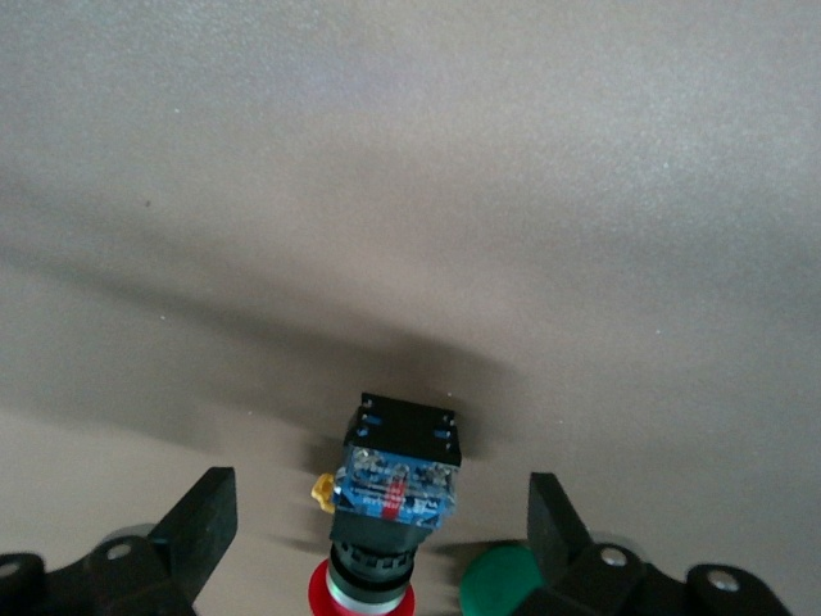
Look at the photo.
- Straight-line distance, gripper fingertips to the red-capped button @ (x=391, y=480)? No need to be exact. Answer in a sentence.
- From the fingertips, the distance to the red-capped button @ (x=391, y=480) comes to 0.02 meters.
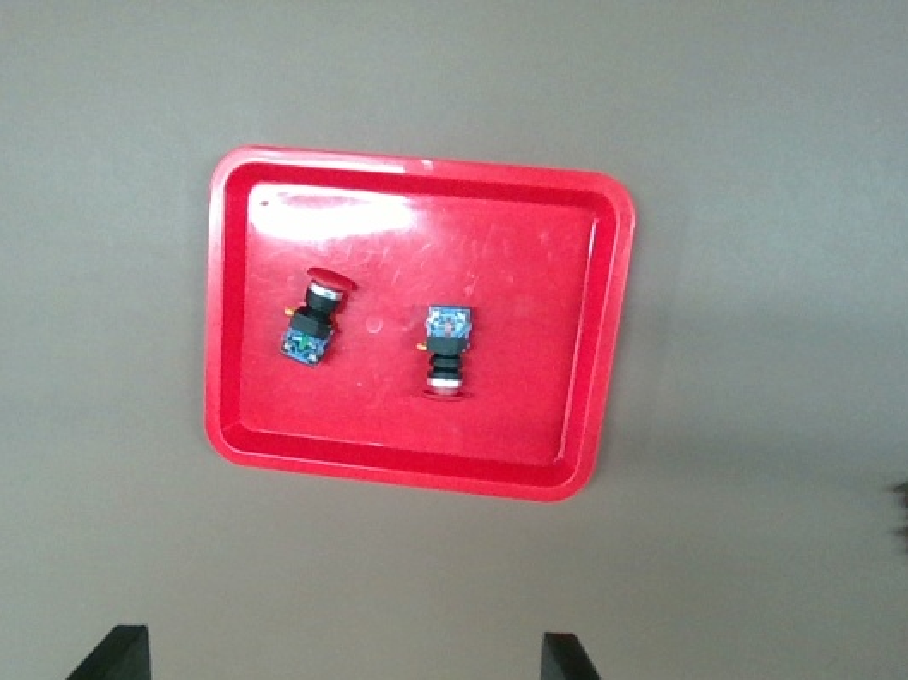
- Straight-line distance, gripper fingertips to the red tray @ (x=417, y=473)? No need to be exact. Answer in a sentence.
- From the fingertips, the distance to the red tray @ (x=417, y=473) comes to 0.41 meters.
